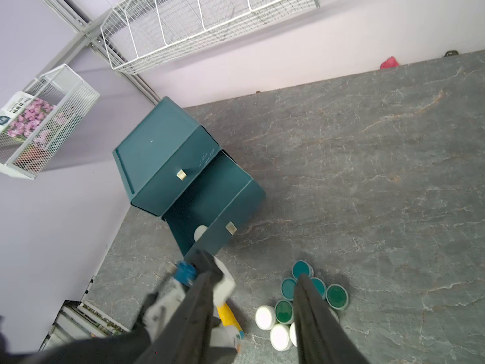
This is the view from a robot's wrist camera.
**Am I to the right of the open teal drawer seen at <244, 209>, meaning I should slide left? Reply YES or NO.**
YES.

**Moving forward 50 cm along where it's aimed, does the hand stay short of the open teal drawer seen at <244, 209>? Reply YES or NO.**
NO.

